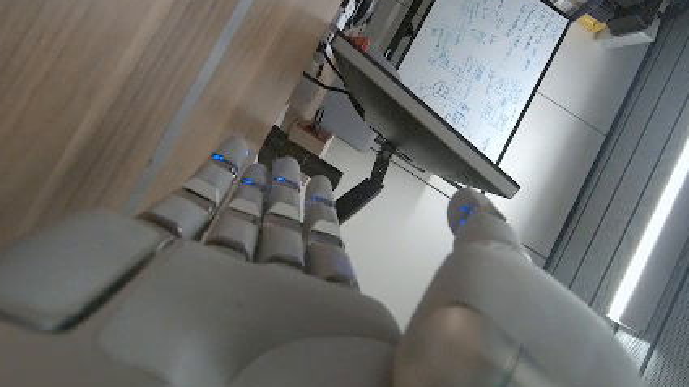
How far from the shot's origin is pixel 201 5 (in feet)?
0.74

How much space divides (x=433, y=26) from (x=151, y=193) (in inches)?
74.85

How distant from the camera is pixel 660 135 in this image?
71.99 inches

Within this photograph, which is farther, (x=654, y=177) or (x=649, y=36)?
(x=649, y=36)

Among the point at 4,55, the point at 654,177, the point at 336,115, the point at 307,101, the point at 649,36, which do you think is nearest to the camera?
the point at 4,55

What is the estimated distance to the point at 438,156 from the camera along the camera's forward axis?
626 millimetres

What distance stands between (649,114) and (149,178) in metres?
2.57

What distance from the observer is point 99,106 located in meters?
0.19

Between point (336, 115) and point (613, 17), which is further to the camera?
point (613, 17)

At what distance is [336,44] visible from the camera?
1.809ft

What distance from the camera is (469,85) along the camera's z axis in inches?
74.86

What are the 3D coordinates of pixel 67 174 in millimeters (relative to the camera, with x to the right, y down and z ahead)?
(-148, -10, 197)

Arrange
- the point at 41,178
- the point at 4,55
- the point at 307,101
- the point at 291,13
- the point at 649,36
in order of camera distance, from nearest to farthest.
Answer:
1. the point at 4,55
2. the point at 41,178
3. the point at 291,13
4. the point at 307,101
5. the point at 649,36

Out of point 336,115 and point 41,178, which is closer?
point 41,178

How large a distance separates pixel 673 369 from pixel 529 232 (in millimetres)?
975

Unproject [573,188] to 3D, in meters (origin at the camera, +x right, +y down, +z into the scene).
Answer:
(1.434, -0.032, 2.204)

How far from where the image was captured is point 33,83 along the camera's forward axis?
151mm

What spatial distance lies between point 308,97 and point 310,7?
0.56 metres

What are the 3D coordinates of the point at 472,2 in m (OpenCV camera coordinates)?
(0.695, -0.961, 1.883)

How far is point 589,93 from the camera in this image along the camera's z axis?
2209 mm

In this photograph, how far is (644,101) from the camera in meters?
2.05

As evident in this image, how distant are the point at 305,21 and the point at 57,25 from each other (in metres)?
0.31

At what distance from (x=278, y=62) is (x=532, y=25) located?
199.5cm
